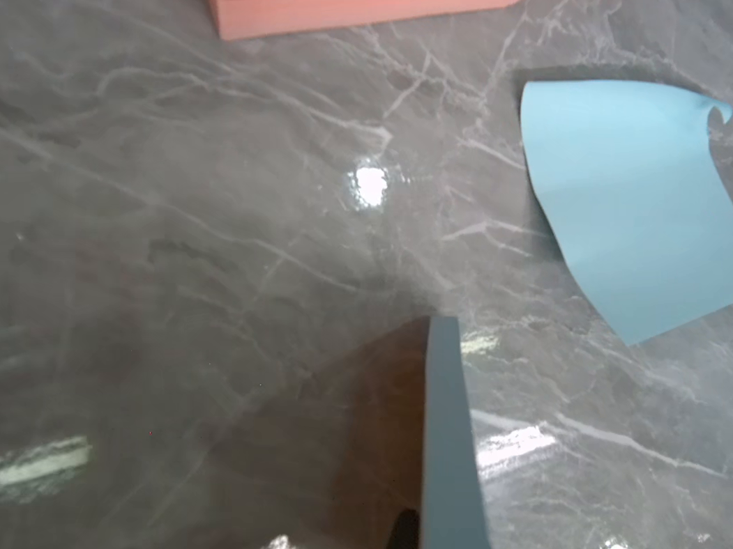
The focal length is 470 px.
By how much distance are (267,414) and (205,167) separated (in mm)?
53

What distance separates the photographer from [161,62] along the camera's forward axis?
0.338 ft

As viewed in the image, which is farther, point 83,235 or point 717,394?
point 717,394

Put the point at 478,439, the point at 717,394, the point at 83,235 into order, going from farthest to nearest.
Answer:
the point at 717,394, the point at 478,439, the point at 83,235

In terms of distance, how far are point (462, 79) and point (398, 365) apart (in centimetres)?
7.2

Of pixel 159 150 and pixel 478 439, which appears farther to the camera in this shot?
pixel 478 439

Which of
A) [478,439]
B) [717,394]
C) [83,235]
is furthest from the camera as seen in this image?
[717,394]

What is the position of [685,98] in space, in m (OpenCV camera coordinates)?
(0.103, -0.054, 0.136)

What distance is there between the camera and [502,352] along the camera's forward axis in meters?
0.128

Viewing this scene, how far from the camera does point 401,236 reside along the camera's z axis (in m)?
0.118

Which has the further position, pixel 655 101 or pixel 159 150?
pixel 655 101

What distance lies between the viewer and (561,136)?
5.01 inches

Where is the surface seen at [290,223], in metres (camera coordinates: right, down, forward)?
(-0.016, -0.011, 0.111)

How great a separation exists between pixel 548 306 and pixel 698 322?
66mm

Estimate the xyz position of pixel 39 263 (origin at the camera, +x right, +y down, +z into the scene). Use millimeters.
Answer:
(-61, -2, 100)

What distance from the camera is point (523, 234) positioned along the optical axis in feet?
0.419

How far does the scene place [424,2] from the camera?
0.110m

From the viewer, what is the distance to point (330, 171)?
0.370 ft

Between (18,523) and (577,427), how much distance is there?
13.6 cm

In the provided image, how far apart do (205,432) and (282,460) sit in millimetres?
18

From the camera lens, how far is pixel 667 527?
5.92 inches

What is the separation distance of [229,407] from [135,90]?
6.5 cm

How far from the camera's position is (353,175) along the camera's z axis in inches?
4.50
